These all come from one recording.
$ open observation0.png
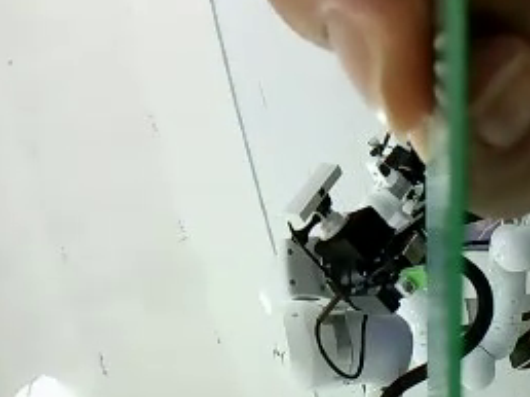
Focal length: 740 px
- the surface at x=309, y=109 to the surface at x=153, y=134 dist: 0.99 metres
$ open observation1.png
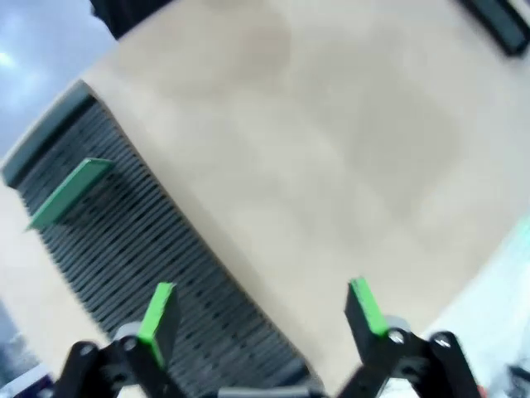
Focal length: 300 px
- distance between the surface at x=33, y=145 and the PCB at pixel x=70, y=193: 0.11 metres
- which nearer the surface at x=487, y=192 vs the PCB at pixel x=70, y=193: the PCB at pixel x=70, y=193
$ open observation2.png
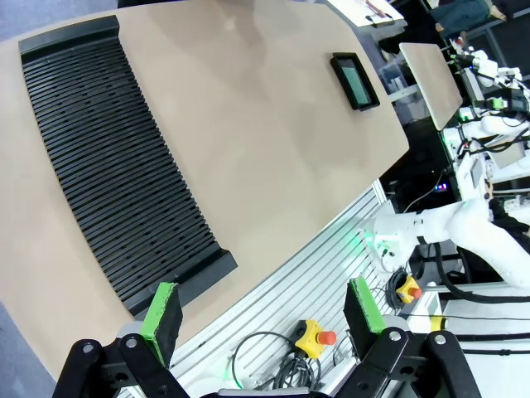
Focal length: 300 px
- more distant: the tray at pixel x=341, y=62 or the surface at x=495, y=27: the surface at x=495, y=27
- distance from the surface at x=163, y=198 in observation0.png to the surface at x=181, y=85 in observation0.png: 0.73 metres
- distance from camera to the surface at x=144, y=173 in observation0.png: 4.73 metres
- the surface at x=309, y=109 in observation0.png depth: 4.54 metres
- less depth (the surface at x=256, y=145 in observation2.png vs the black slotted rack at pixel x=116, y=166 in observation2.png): the black slotted rack at pixel x=116, y=166 in observation2.png
